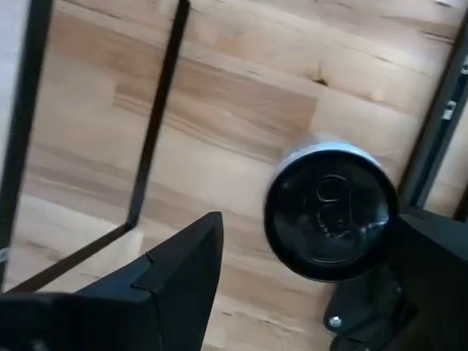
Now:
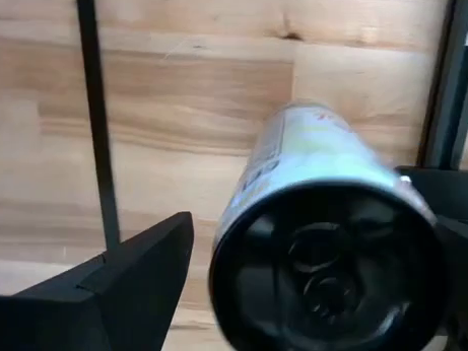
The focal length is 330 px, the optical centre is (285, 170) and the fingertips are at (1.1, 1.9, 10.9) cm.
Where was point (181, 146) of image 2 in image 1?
[215, 141]
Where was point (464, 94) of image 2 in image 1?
[436, 154]
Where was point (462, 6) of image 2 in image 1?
[445, 91]
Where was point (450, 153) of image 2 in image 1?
[418, 195]
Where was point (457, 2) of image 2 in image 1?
[442, 88]
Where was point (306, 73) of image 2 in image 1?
[325, 110]
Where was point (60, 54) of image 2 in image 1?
[147, 51]
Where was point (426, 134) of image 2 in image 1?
[404, 177]
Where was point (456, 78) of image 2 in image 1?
[432, 140]
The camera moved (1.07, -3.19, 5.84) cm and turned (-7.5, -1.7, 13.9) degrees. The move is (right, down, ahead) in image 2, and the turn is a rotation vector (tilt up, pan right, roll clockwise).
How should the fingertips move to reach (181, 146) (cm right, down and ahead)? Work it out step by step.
In image 1: (215, 141)
Lens distortion: small
With the camera's turn undone = (215, 141) rotated by (7.5, 1.7, -13.9) degrees = (214, 114)
Shift in x = 214 − 181 = 33 px
Pixels from centre = 214 − 285 = -71 px
Depth = (focal length × move right − pixels from centre × move ahead) / shift = (330 × 1.07 − (-71) × 5.84) / 33 = (353.1 − (-414.64)) / 33 = 767.74 / 33 = 23.3 cm
Right of the camera = (x − centre x) × depth / focal length = (181 − 285) × 23.3 / 330 = -7.3 cm
Down from the camera = (y − centre y) × depth / focal length = (146 − 170) × 23.3 / 330 = -1.7 cm
Offset = (right, down, depth) − fingertips = (-7.3, -1.7, 23.3) − (1.1, 1.9, 10.9) = (-8.4, -3.6, 12.4) cm
Between the fingers? no
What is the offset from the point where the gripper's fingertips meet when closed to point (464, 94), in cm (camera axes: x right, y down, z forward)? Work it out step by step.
In image 1: (436, 154)
Lens distortion: small
With the camera's turn undone = (436, 154) rotated by (7.5, 1.7, -13.9) degrees = (438, 71)
Shift in x = 438 − 464 = -26 px
Pixels from centre = 438 − 285 = 153 px
Depth = (focal length × move right − pixels from centre × move ahead) / shift = (330 × 1.07 − 153 × 5.84) / (-26) = (353.1 − 893.52) / (-26) = -540.42 / (-26) = 20.8 cm
Right of the camera = (x − centre x) × depth / focal length = (464 − 285) × 20.8 / 330 = 11.3 cm
Down from the camera = (y − centre y) × depth / focal length = (94 − 170) × 20.8 / 330 = -4.8 cm
Offset = (right, down, depth) − fingertips = (11.3, -4.8, 20.8) − (1.1, 1.9, 10.9) = (10.2, -6.7, 9.9) cm
Between the fingers? no
